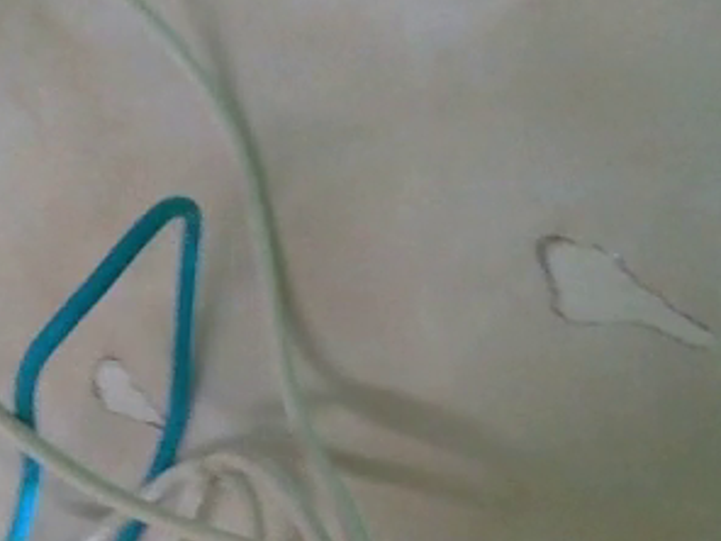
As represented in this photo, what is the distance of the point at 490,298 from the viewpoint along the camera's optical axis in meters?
0.088

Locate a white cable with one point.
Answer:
(342, 532)

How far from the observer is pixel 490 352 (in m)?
0.088

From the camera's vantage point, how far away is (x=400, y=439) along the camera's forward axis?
91mm

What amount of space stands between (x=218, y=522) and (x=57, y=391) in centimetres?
2.4

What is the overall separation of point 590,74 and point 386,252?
0.024 m

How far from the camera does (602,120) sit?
84 mm

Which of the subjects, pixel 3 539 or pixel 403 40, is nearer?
pixel 403 40

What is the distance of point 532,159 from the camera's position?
0.086 metres

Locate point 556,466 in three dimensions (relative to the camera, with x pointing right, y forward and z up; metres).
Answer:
(0.018, 0.086, -0.018)

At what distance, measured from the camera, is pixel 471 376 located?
8.9 cm

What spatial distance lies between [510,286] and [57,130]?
0.053 m

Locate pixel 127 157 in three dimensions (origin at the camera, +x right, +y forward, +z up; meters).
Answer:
(-0.024, 0.103, 0.012)

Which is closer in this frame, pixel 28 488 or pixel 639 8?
pixel 639 8

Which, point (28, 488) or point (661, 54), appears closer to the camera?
point (661, 54)

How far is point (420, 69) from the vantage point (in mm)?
90

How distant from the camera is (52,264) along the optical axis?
107mm

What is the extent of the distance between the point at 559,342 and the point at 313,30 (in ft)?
0.124
